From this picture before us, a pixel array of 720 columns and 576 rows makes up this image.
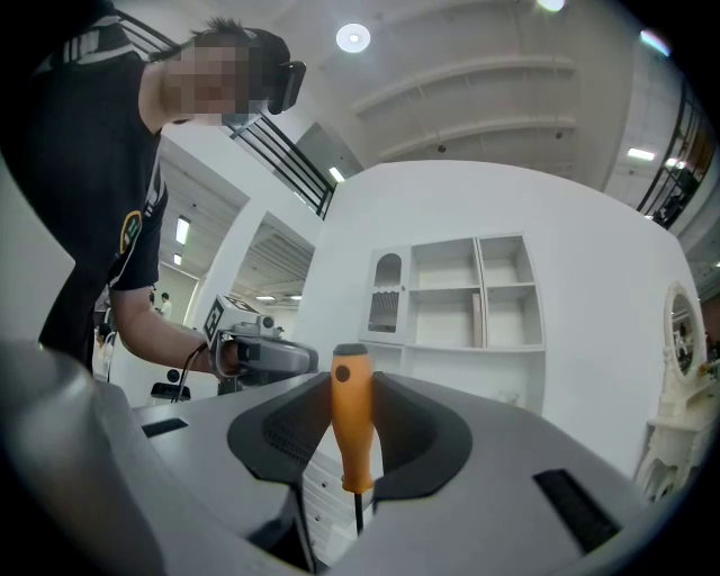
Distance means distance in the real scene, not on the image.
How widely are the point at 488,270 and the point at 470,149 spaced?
4597 mm

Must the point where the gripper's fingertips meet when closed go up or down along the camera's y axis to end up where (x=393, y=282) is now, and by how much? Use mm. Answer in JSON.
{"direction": "up", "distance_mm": 89}

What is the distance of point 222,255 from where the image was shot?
4.002 feet

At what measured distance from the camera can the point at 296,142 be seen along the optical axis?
7.236 feet

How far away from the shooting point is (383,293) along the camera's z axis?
1073mm

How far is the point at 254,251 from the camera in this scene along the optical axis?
2786 mm

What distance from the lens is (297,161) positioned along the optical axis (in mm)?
2237

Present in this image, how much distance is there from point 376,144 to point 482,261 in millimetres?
5094

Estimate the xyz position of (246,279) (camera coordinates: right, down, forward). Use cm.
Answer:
(-314.4, -24.3, 433.1)

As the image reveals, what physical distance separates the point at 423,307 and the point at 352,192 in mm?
1957

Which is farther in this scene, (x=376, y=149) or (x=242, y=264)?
(x=376, y=149)

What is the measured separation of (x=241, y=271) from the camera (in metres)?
3.847

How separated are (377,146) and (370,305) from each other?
5.213 metres

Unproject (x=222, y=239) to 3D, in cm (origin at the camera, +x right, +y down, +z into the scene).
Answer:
(-207.4, -75.2, 214.8)

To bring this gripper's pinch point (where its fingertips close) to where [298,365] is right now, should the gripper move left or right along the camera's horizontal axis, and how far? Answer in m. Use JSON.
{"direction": "left", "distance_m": 0.058}

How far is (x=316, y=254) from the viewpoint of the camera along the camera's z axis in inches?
82.10

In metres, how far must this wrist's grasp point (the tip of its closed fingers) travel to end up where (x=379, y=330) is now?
0.966

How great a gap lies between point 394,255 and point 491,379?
990mm

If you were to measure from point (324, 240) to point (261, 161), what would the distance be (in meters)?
1.416

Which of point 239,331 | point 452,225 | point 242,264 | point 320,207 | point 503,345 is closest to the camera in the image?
point 239,331

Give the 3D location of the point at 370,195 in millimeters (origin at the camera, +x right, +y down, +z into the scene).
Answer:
(165, -1193, 2020)

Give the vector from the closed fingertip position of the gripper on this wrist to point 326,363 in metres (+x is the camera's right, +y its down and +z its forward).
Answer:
(-0.259, 0.597, 1.268)

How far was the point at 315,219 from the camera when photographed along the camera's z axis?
7.139ft

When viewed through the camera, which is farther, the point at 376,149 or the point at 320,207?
the point at 376,149

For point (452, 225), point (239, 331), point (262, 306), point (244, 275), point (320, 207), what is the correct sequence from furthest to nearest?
point (262, 306), point (244, 275), point (320, 207), point (452, 225), point (239, 331)

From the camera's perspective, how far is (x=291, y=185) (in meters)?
2.302

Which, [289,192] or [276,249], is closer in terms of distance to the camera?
[289,192]
